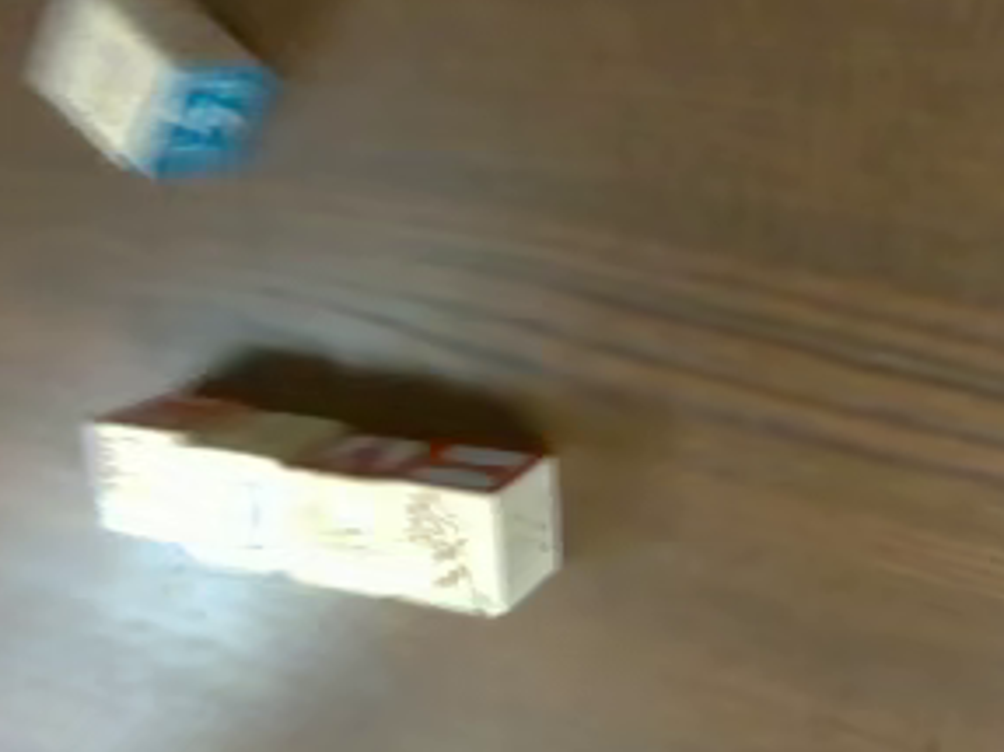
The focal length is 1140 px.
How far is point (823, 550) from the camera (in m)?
0.25
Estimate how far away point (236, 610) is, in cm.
33.5
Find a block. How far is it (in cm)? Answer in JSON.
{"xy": [145, 75], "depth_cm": 24.8}
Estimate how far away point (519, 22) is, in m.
0.24
